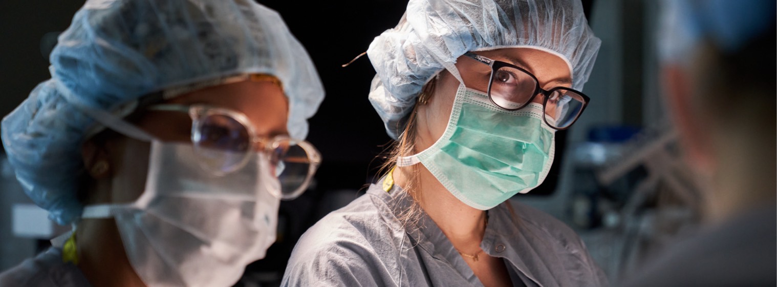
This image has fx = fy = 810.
[request] Where along the depth axis is the black-framed eyeglasses, counting from the camera? No need to be exact.
[reply] 817 mm, roughly.
[request] Tell me how far into the scene the green surgical mask @ (489, 151) sits, measured from the camera. No need to be exact.
[reply] I'd estimate 818 mm.
[request] Range to the point at (491, 19)? No need to be exact.
[reply] Maybe 808 mm.
[request] Range to the point at (729, 242)? No need to be exact.
[reply] Maybe 429 mm.
[request] Give me the range from the camera to the point at (368, 127). No need to be exact.
[reply] Its depth is about 1031 mm.
[request] Distance between the black-framed eyeglasses @ (526, 89) and the point at (491, 19) please
No need to be exact.
[reply] Close to 79 mm.
